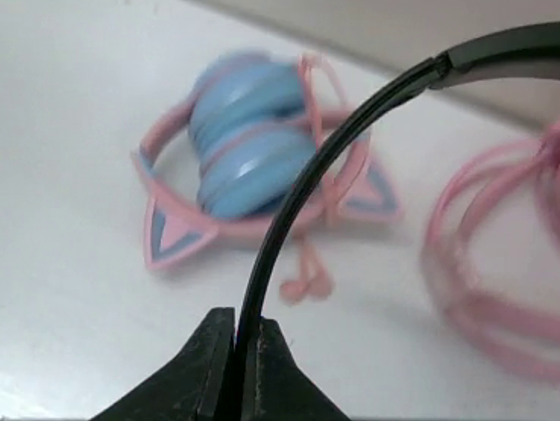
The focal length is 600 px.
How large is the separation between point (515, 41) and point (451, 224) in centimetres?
29.5

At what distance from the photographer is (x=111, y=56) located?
474mm

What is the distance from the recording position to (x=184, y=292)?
40.8 centimetres

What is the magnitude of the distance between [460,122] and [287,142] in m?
0.183

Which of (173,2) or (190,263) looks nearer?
(190,263)

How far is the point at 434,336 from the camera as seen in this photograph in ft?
1.377

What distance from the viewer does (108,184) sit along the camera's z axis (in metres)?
0.432

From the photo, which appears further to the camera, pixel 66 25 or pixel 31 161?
pixel 66 25

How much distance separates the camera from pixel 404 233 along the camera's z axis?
44.8 cm

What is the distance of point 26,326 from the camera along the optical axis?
0.385 m

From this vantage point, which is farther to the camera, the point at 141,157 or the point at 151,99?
the point at 151,99

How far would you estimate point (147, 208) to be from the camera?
15.19 inches

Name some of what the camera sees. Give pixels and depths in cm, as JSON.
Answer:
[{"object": "pink-and-blue headphones", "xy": [245, 143], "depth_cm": 37.6}]

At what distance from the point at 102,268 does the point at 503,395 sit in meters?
0.293

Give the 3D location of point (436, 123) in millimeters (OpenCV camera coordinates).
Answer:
(126, -69, 491)

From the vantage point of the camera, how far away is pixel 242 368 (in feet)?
0.381

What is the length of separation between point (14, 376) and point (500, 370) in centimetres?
33.0

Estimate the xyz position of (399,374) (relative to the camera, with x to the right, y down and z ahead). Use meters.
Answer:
(0.083, 0.113, 0.405)
